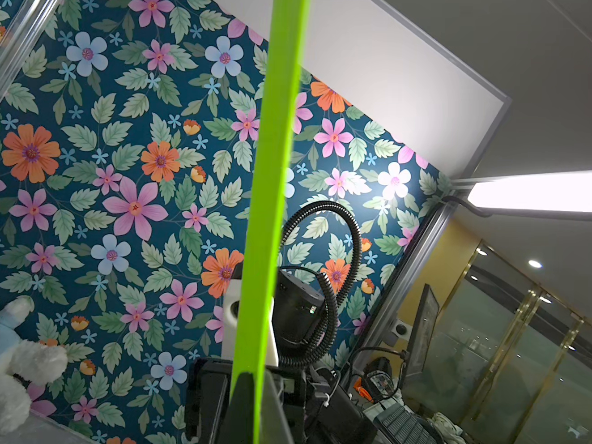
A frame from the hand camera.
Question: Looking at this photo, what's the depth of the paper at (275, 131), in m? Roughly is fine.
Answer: Approx. 0.07 m

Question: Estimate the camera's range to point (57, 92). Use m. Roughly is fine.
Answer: Approx. 0.59 m

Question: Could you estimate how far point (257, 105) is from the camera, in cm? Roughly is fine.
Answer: Approx. 70 cm

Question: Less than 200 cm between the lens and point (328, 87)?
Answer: Yes

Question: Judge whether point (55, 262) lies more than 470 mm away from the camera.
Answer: Yes

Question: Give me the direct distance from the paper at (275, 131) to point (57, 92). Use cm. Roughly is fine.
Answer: Approx. 78 cm

